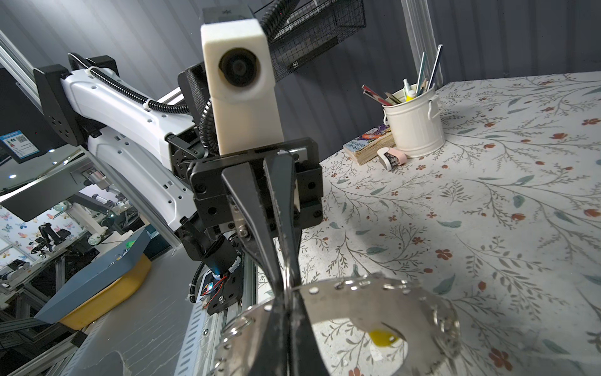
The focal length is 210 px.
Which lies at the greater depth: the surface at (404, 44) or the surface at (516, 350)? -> It would be the surface at (404, 44).
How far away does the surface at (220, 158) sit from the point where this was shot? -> Close to 15.8 cm.
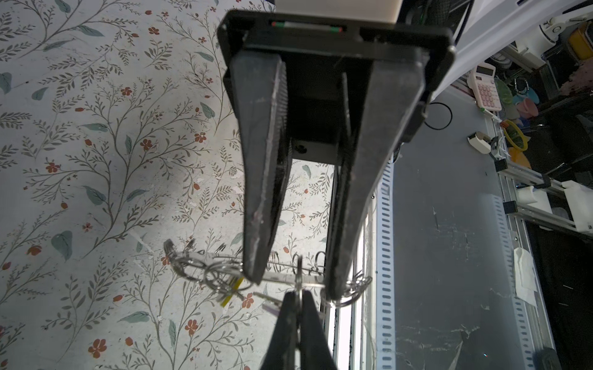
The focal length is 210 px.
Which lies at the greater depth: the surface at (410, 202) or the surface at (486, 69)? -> It would be the surface at (486, 69).
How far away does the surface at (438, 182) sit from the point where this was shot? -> Close to 50.5 cm.
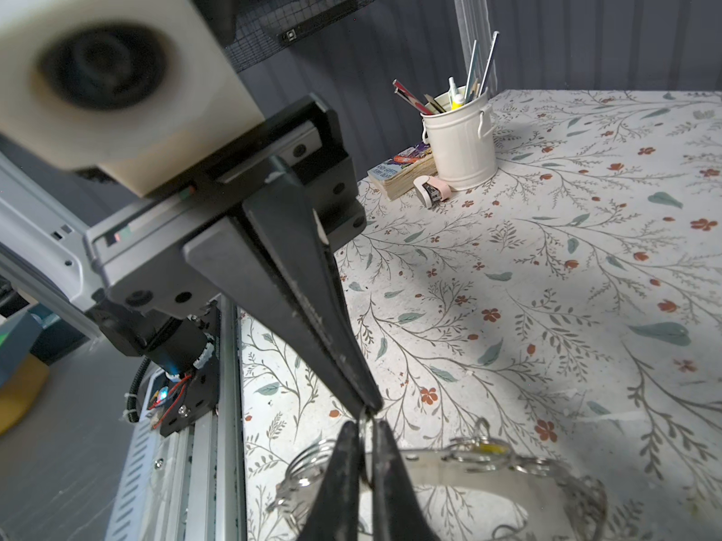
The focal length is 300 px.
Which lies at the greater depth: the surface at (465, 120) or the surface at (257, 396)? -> It would be the surface at (465, 120).
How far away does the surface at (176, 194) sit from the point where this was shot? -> Close to 10.7 cm.
